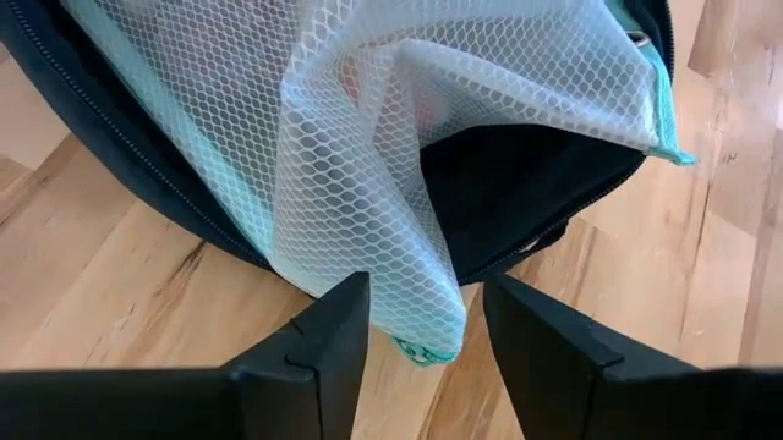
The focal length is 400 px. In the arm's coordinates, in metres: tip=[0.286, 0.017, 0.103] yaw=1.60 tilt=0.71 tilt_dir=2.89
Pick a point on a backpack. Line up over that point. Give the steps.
Backpack: at (384, 138)
Where the gripper would land: (408, 303)
Gap right in the image ≈ -0.009 m
Gap up in the image ≈ 0.058 m
Image right, in the arm's axes = (cos(yaw), sin(yaw)) = (cos(1.60), sin(1.60)) = (-0.029, 1.000)
Image up, in the arm's axes = (-sin(yaw), cos(yaw)) = (-1.000, -0.029)
Move = gap right × image right + gap up × image up = -0.009 × (-0.029, 1.000) + 0.058 × (-1.000, -0.029) = (-0.058, -0.011) m
Target = tip + move = (0.286, 0.017) + (-0.058, -0.011) = (0.228, 0.006) m
Length of the move = √((-0.058)² + (-0.011)²) = 0.059 m
Lined up already (within 0.02 m)? 0.059 ≥ 0.02, so no
